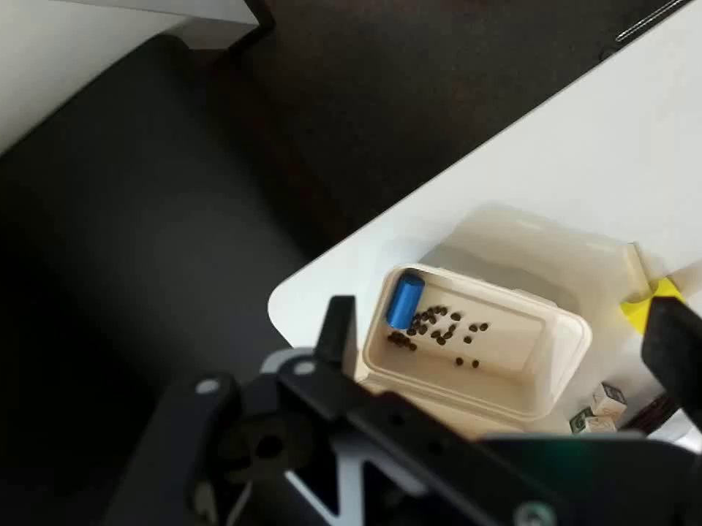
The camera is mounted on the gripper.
**Question:** How far is point (676, 348) to point (316, 264)?
A. 53 cm
B. 111 cm
**Answer:** A.

**Question:** In three-dimensional space, how far apart are point (412, 63) and point (336, 108)?
A. 22 cm
B. 5 cm
C. 2 cm
D. 10 cm
**Answer:** A.

**Question:** How long would a straight line from point (2, 86) to point (440, 152) be?
A. 43 cm
B. 90 cm
C. 21 cm
**Answer:** B.

**Question:** In this picture, how far from the camera is point (440, 152)?
A. 637 cm
B. 133 cm
C. 61 cm
D. 292 cm
**Answer:** B.

**Question:** At what distance from the camera does point (316, 264) appear?
A. 111 cm
B. 191 cm
C. 329 cm
D. 65 cm
**Answer:** D.

**Question:** distance camera point (38, 220)
A. 98 cm
B. 50 cm
C. 26 cm
D. 192 cm
**Answer:** A.

